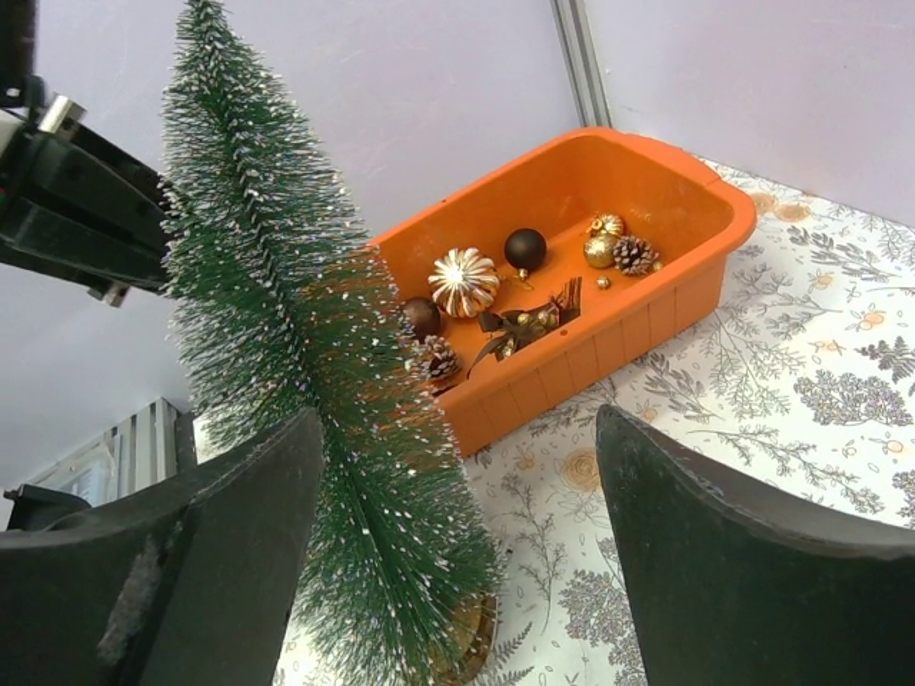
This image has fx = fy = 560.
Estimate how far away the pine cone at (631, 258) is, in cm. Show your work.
Actual span ≈ 3.7 cm
Edges: (623, 273), (643, 240)
Apparent span = √((643 − 623)² + (273 − 240)²) = 39 px
Depth = focal length × actual span / apparent span = 560 × 3.7 / 39 = 53.1 cm
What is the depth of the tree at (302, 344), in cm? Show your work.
Actual span ≈ 9.1 cm
Edges: (192, 387), (397, 308)
Apparent span = √((397 − 192)² + (387 − 308)²) = 220 px
Depth = focal length × actual span / apparent span = 560 × 9.1 / 220 = 23.2 cm
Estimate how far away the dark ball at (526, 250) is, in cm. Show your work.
Actual span ≈ 4.4 cm
Edges: (526, 229), (526, 269)
Apparent span = 269 − 229 = 40 px
Depth = focal length × actual span / apparent span = 560 × 4.4 / 40 = 61.6 cm
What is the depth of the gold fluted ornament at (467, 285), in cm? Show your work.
Actual span ≈ 7.2 cm
Edges: (438, 260), (491, 305)
Apparent span = √((491 − 438)² + (305 − 260)²) = 70 px
Depth = focal length × actual span / apparent span = 560 × 7.2 / 70 = 57.6 cm
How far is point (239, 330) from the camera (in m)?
0.225
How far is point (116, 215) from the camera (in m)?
0.263
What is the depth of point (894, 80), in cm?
43.4
